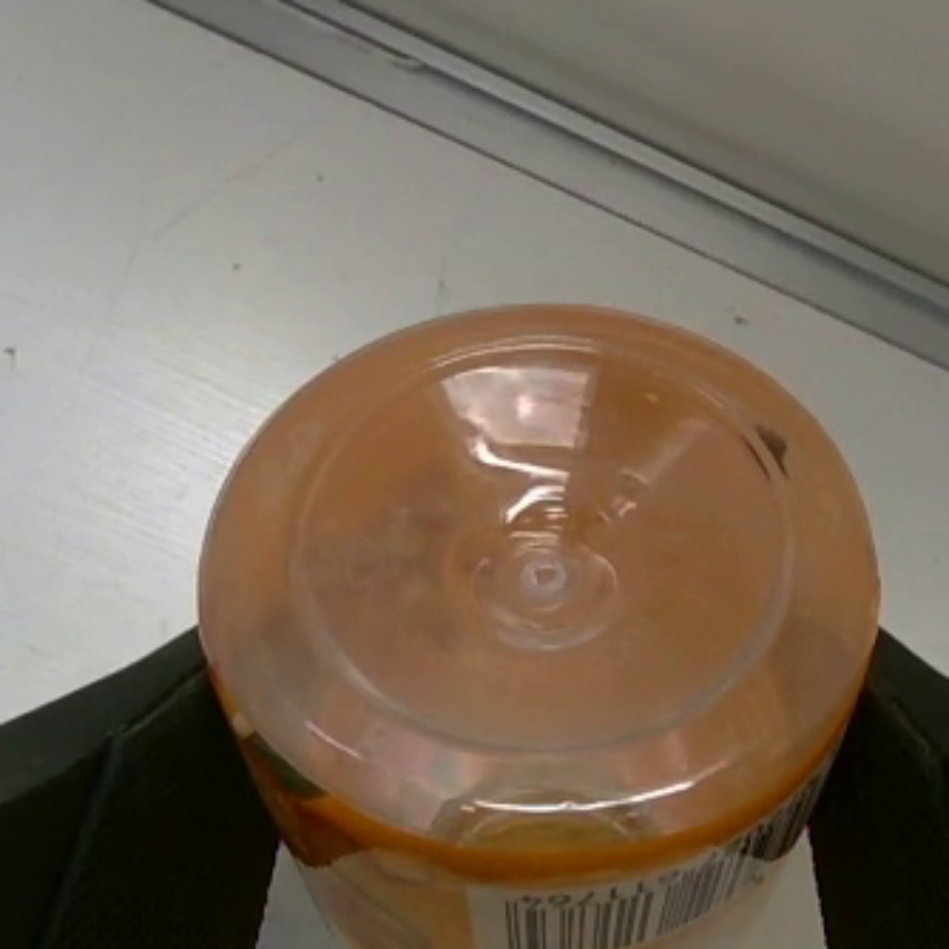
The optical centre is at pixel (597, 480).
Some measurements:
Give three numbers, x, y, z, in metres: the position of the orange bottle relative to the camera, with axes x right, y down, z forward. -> (-0.005, 0.011, 0.107)
